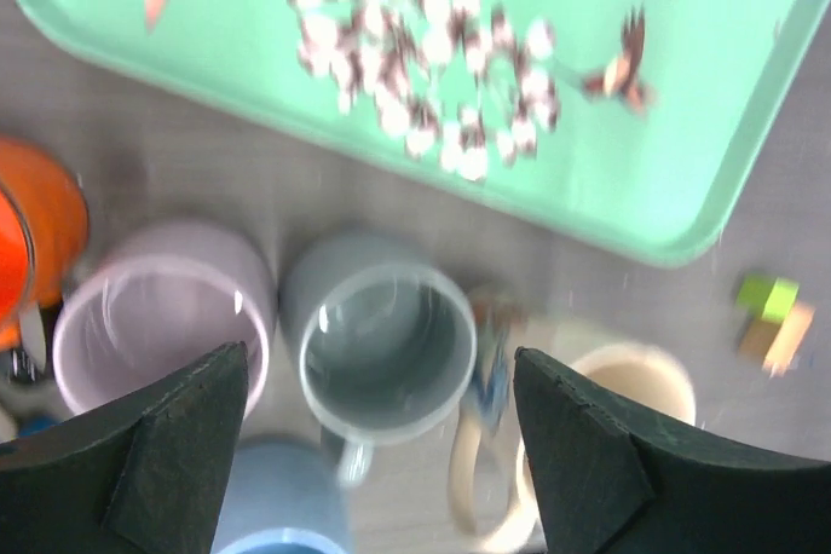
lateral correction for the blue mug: Left
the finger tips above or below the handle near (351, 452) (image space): Above
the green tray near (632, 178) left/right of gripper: Right
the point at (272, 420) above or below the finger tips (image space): Below
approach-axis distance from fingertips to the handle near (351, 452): 3 cm
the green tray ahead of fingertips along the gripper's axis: 20 cm
